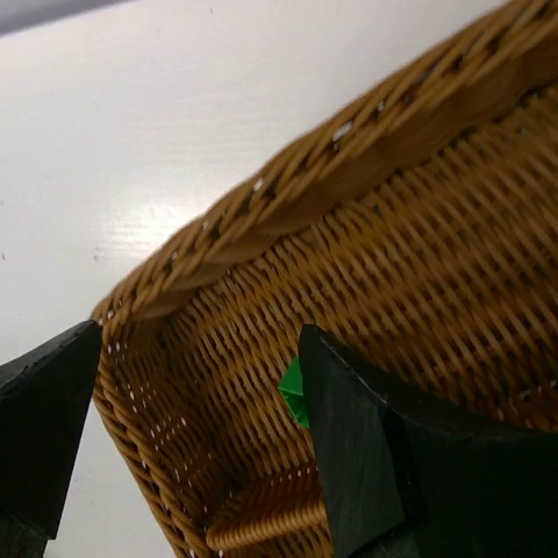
1. Tell me which way, left or right, the TCP should go for the rough woven wicker tray at (409, 227). Reply in plain English.
That's right.
2. How far should I advance the hand so its fingertips are level with the rough woven wicker tray at (409, 227)? Use cm. Reply in plain English.
Looks like 6.5 centimetres.
